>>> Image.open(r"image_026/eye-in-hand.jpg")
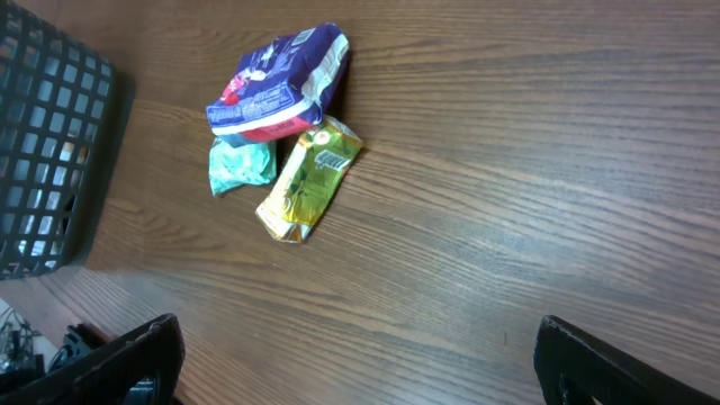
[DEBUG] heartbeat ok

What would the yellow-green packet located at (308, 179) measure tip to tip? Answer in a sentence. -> I'd guess 135 millimeters.
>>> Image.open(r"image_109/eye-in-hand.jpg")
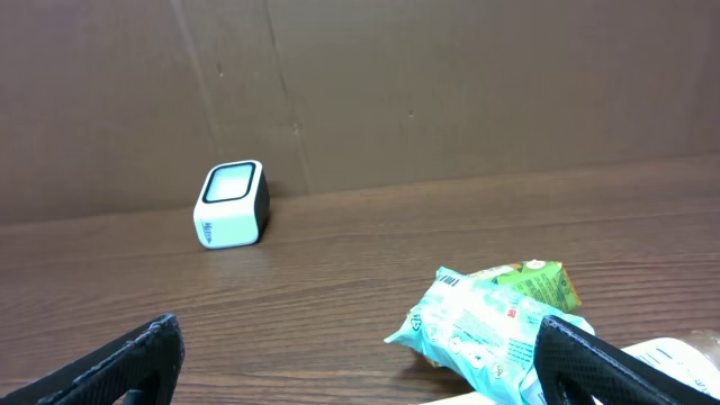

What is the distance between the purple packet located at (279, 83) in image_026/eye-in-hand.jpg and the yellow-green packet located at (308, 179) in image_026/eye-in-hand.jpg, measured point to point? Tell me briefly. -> 97 millimeters
